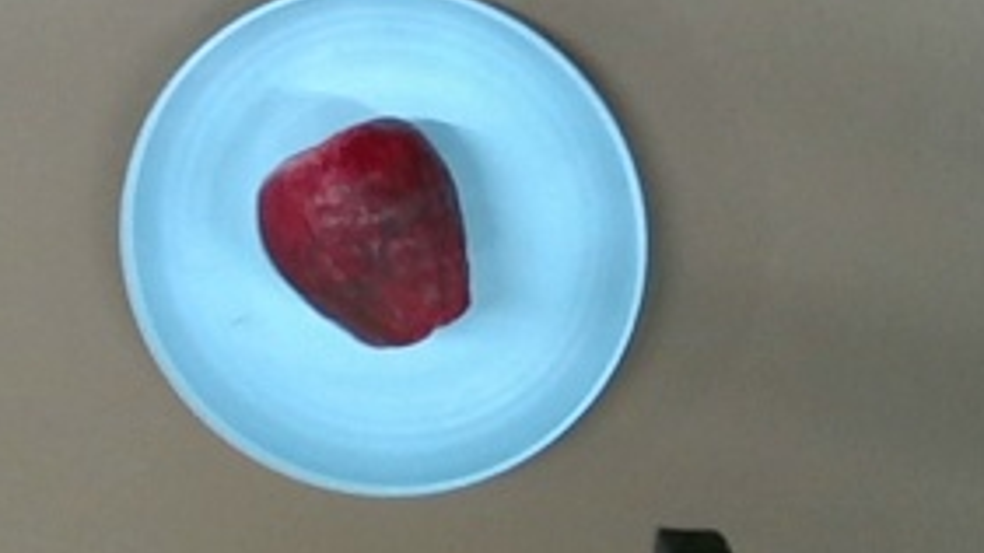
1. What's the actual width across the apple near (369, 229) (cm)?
6.4 cm
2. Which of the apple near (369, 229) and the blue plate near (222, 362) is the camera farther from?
the blue plate
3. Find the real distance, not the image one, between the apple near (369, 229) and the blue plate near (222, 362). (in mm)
112 mm
